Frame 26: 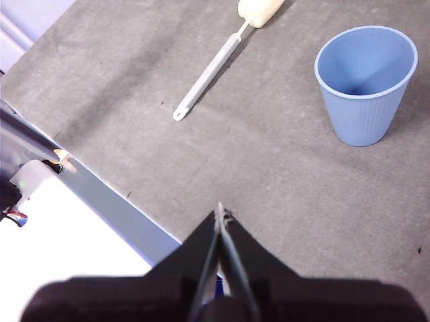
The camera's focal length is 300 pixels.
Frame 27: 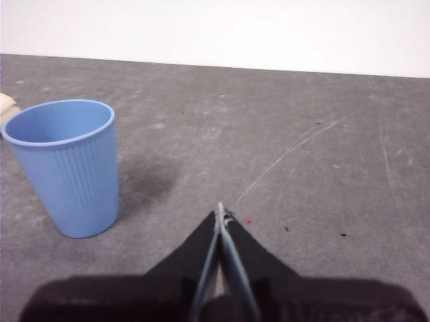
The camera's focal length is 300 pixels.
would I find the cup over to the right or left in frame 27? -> left
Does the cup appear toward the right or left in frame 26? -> right
